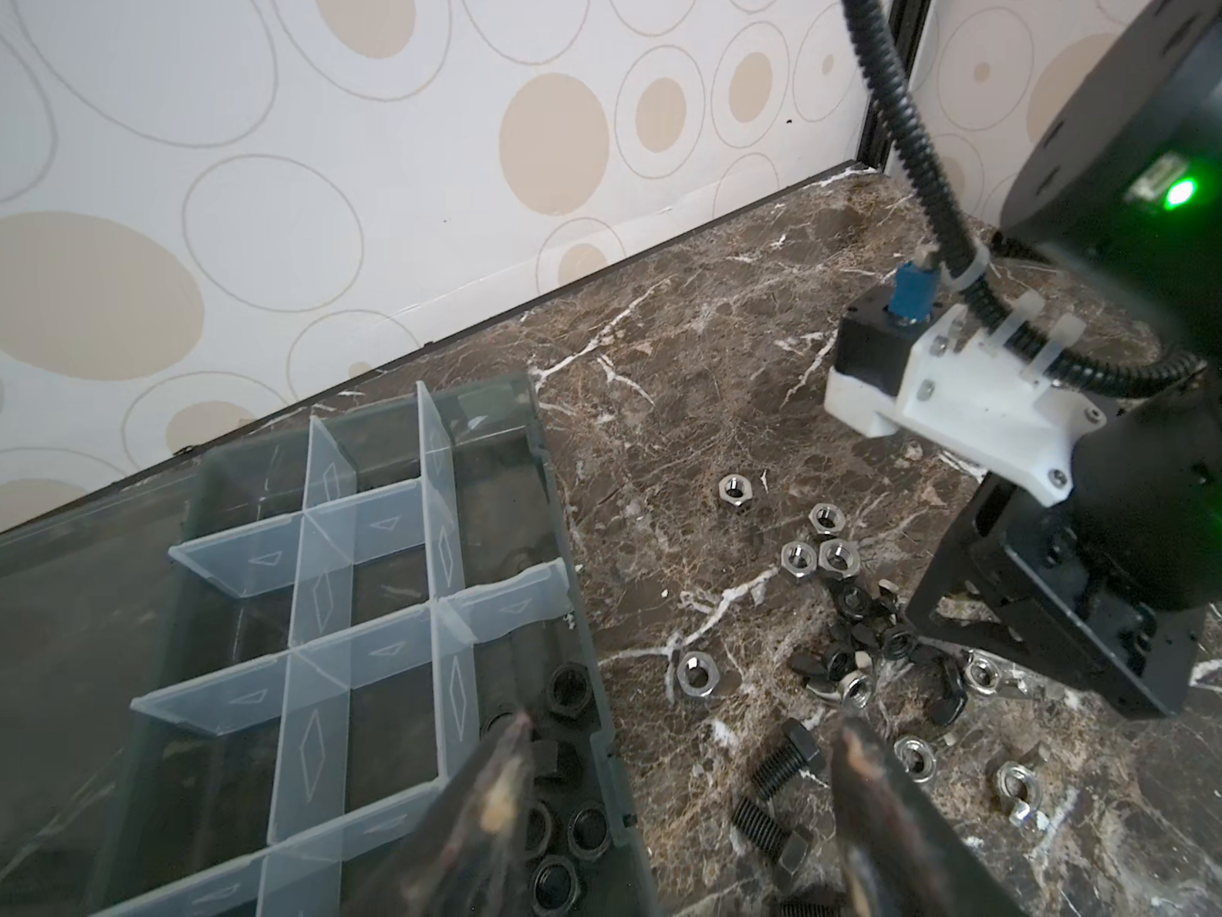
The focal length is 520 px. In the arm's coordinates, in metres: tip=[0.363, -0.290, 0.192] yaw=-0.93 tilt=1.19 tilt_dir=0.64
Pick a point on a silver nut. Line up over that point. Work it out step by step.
Silver nut: at (837, 552)
Where the gripper would land: (687, 857)
Gap right in the picture ≈ 0.094 m
Gap up in the picture ≈ 0.139 m
Picture right, in the arm's axes = (cos(yaw), sin(yaw)) = (cos(-0.93), sin(-0.93)) = (0.598, -0.802)
Picture up, in the arm's axes = (-sin(yaw), cos(yaw)) = (0.802, 0.598)
Move = gap right · picture right + gap up · picture up = 0.094 · (0.598, -0.802) + 0.139 · (0.802, 0.598) = (0.168, 0.008) m
Target = tip + move = (0.363, -0.290) + (0.168, 0.008) = (0.531, -0.282) m
Length of the move = √(0.168² + 0.008²) = 0.168 m
Lined up before the move (within 0.02 m)? 0.168 ≥ 0.02, so no
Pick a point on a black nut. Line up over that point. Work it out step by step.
Black nut: at (570, 687)
Where the gripper would land: (687, 857)
Gap right in the picture ≈ -0.058 m
Gap up in the picture ≈ 0.064 m
Picture right, in the arm's axes = (cos(yaw), sin(yaw)) = (cos(-0.93), sin(-0.93)) = (0.598, -0.802)
Picture up, in the arm's axes = (-sin(yaw), cos(yaw)) = (0.802, 0.598)
Move = gap right · picture right + gap up · picture up = -0.058 · (0.598, -0.802) + 0.064 · (0.802, 0.598) = (0.017, 0.085) m
Target = tip + move = (0.363, -0.290) + (0.017, 0.085) = (0.380, -0.205) m
Length of the move = √(0.017² + 0.085²) = 0.087 m
Lined up before the move (within 0.02 m)? 0.087 ≥ 0.02, so no
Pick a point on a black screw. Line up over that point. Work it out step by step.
Black screw: at (796, 754)
Where the gripper would land: (687, 857)
Gap right in the picture ≈ 0.052 m
Gap up in the picture ≈ 0.034 m
Picture right, in the arm's axes = (cos(yaw), sin(yaw)) = (cos(-0.93), sin(-0.93)) = (0.598, -0.802)
Picture up, in the arm's axes = (-sin(yaw), cos(yaw)) = (0.802, 0.598)
Move = gap right · picture right + gap up · picture up = 0.052 · (0.598, -0.802) + 0.034 · (0.802, 0.598) = (0.058, -0.021) m
Target = tip + move = (0.363, -0.290) + (0.058, -0.021) = (0.421, -0.311) m
Length of the move = √(0.058² + (-0.021)²) = 0.062 m
Lined up before the move (within 0.02 m)? 0.062 ≥ 0.02, so no
